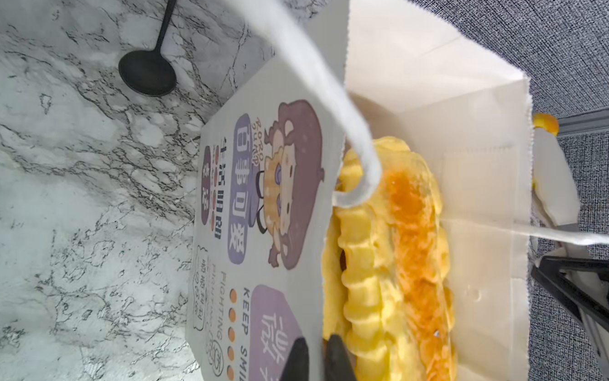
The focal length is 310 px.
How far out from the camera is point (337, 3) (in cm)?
9.8

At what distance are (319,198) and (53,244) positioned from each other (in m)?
0.28

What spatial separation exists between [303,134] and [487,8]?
57.8 centimetres

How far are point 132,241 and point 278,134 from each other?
24.1cm

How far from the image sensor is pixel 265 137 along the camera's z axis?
14.2 centimetres

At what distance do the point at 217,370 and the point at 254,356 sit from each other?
0.08 m

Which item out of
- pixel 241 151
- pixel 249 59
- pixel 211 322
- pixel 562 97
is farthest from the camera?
pixel 562 97

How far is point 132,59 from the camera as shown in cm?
29.1

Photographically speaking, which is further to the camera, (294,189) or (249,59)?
(249,59)

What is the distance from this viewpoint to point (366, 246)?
0.14m

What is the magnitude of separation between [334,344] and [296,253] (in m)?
0.03

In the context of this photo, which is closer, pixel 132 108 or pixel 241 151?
pixel 241 151

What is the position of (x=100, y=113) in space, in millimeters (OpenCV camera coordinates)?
(-188, -66, 284)

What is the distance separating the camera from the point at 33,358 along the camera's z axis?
26.4 cm

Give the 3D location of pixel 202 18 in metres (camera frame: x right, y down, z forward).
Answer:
(-0.111, -0.175, 0.329)

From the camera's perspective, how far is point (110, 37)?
28.8 cm

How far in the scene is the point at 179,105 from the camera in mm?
319

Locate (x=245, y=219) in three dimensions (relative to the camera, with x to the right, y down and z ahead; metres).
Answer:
(-0.031, 0.014, 0.161)

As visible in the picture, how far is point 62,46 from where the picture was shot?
0.27 metres

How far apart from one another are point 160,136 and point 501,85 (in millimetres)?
292

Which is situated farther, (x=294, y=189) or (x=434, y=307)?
(x=434, y=307)

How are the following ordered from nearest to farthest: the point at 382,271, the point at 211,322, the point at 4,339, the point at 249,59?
the point at 382,271
the point at 211,322
the point at 4,339
the point at 249,59

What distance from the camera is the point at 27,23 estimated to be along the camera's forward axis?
259 millimetres
